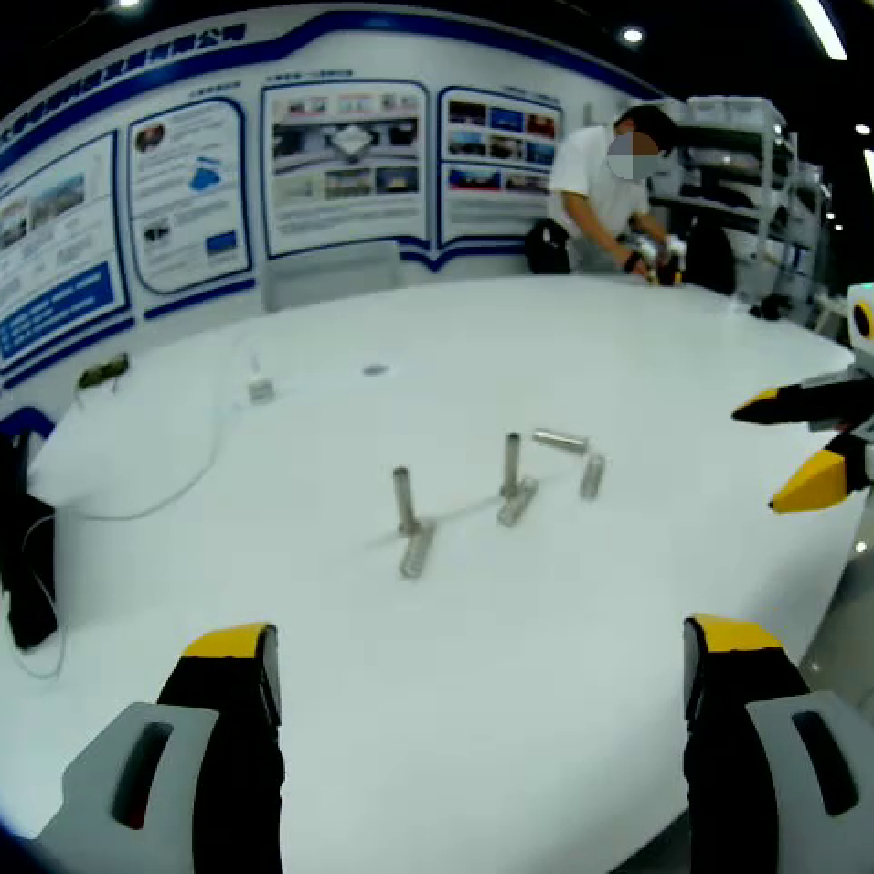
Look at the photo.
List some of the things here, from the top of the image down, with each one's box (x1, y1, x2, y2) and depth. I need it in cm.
- blue white wall poster: [263, 82, 428, 258], 163.4 cm
- blue white wall poster: [439, 88, 563, 243], 200.2 cm
- black bag: [684, 218, 737, 294], 189.3 cm
- gray mesh chair: [263, 241, 402, 313], 100.6 cm
- metal cylinder: [532, 428, 589, 455], 39.3 cm
- metal cylinder: [501, 433, 521, 499], 32.5 cm
- metal cylinder: [580, 453, 605, 501], 35.4 cm
- metal cylinder: [393, 466, 421, 536], 28.8 cm

